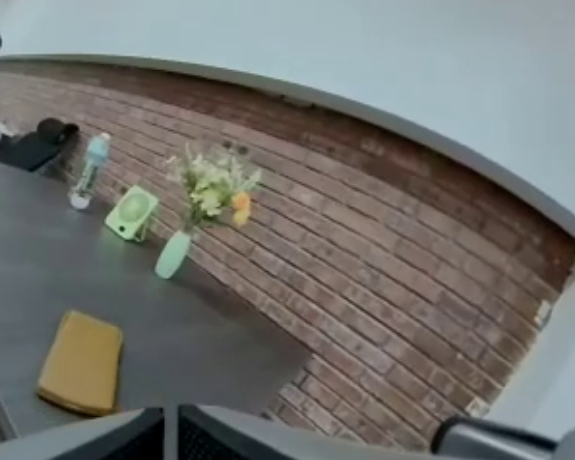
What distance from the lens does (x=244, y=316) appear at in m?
0.803

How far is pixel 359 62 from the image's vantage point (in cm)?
88.0

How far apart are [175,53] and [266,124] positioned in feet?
1.730

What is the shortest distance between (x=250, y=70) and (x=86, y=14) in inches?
60.99

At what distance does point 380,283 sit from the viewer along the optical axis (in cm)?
88.1

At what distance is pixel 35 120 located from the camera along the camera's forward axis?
1.608m

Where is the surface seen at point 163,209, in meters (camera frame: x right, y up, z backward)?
(-0.494, 0.092, -1.119)

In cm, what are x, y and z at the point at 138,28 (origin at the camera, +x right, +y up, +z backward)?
(-66.1, 106.9, -122.2)

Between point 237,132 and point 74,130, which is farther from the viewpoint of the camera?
point 74,130

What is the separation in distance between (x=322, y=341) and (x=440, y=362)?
344 mm

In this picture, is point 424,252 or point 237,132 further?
point 237,132

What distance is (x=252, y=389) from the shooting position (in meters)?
0.457

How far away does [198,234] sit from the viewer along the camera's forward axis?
1.057 m

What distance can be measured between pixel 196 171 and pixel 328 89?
514 millimetres

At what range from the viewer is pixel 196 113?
117.0 centimetres

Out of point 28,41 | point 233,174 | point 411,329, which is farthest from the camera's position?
point 28,41

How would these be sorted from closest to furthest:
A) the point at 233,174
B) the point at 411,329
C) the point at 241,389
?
the point at 241,389, the point at 233,174, the point at 411,329

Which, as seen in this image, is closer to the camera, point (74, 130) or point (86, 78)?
point (74, 130)

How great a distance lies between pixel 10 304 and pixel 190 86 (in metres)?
1.223

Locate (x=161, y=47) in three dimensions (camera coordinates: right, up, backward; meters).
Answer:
(-0.496, 0.845, -1.136)

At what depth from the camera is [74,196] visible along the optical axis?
0.779 meters

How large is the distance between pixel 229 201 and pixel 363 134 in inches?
21.94

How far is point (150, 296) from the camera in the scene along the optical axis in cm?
54.1
